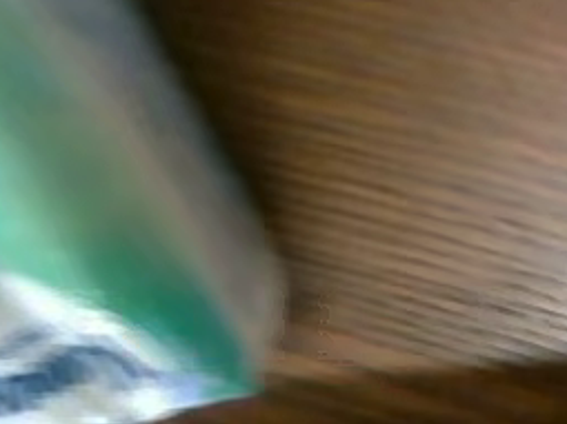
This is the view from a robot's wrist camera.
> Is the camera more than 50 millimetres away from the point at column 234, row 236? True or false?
True.
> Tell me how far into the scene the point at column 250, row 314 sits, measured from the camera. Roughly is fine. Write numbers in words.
Eighty-three millimetres.
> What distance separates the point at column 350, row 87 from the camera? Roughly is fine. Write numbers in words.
Eighty-nine millimetres.
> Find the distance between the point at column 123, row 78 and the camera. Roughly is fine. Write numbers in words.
Seventy-four millimetres.
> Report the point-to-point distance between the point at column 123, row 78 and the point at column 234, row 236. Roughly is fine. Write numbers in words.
Twenty-three millimetres.
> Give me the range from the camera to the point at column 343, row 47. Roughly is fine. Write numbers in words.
Eighty-seven millimetres.
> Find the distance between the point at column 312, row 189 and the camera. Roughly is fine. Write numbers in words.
Ninety-six millimetres.
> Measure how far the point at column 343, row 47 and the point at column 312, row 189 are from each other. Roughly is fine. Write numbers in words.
Nineteen millimetres.
